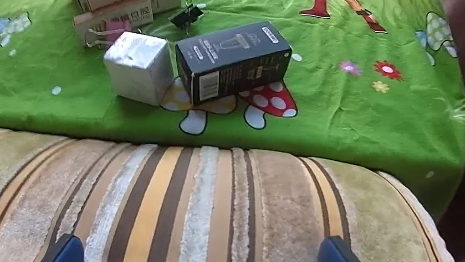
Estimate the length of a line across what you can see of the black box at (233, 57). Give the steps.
Actual size ≈ 5.0 cm
Endpoints: (226, 29), (243, 91)
Apparent size = √((243 − 226)² + (91 − 29)²) = 64 px
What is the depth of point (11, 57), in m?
0.261
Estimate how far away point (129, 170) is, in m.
0.154
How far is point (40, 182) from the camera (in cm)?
14.1
